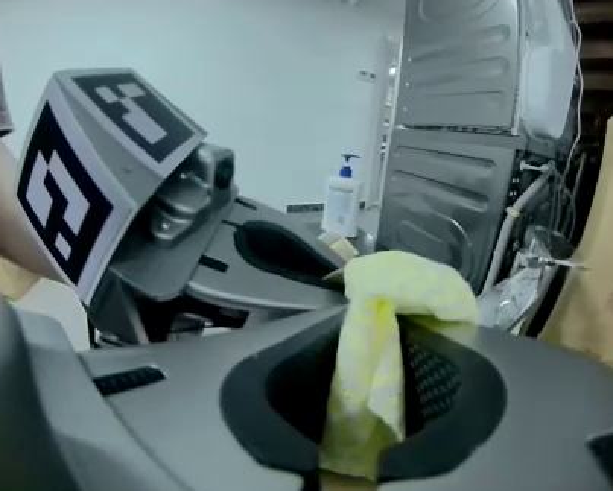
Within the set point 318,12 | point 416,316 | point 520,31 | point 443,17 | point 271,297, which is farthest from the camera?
point 318,12

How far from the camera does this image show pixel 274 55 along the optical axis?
1577 millimetres

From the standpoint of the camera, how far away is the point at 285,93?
175.5 cm

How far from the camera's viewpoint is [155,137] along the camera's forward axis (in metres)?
0.087

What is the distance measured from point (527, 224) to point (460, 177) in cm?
22.5

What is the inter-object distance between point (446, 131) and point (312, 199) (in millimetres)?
1821

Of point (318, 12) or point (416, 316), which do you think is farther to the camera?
point (318, 12)

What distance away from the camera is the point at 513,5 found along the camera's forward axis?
0.658 feet

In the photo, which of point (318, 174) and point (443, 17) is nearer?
point (443, 17)

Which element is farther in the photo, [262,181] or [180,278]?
[262,181]

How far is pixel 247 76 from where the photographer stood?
1.626 m

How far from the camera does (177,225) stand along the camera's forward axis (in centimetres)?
9.8

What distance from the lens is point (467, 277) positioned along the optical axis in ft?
1.823

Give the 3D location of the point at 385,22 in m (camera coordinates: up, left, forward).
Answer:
(2.235, -0.680, 1.528)

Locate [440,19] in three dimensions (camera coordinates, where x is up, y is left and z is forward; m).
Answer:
(0.680, -0.373, 0.398)

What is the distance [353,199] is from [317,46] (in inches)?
77.76

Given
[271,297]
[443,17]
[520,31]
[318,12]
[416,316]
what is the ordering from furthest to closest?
[318,12] → [443,17] → [520,31] → [271,297] → [416,316]

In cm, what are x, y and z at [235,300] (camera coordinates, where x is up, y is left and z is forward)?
(-2.3, 3.0, 10.0)

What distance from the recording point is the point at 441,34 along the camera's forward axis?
416 mm

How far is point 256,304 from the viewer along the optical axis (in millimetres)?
104

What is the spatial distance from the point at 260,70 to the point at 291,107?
1.359ft

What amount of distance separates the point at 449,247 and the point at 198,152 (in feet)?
2.232

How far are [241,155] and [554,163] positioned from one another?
2.103 m
